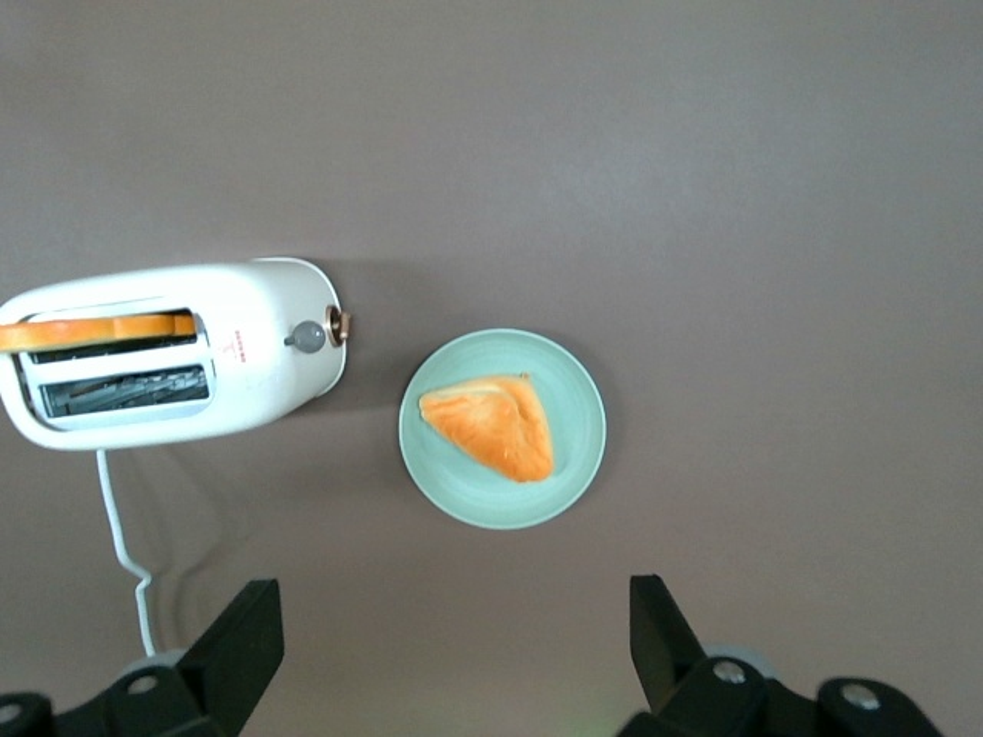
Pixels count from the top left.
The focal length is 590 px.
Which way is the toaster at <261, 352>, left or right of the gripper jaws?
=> Left.
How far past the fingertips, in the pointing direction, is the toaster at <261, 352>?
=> 27.5cm.
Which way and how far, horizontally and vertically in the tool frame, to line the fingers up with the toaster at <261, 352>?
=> 16.1cm to the left / 3.1cm up.
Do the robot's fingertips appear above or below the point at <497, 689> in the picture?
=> Above.
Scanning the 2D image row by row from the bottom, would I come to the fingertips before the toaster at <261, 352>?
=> Yes.
